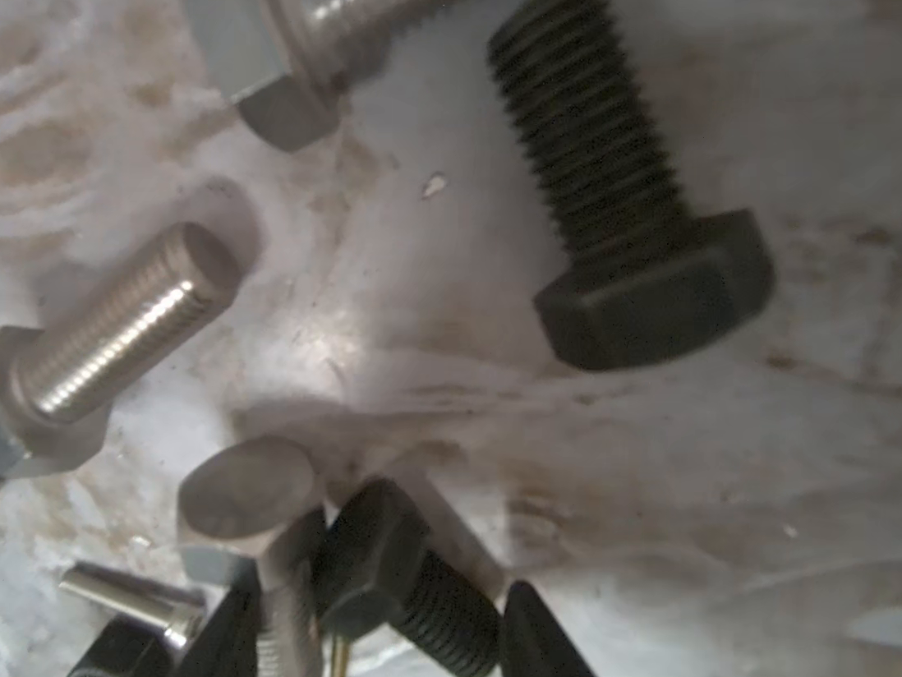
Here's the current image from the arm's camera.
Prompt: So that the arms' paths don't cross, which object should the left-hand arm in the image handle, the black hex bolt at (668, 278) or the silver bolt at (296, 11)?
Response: The silver bolt

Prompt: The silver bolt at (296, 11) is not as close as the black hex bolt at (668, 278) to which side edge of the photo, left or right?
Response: Right

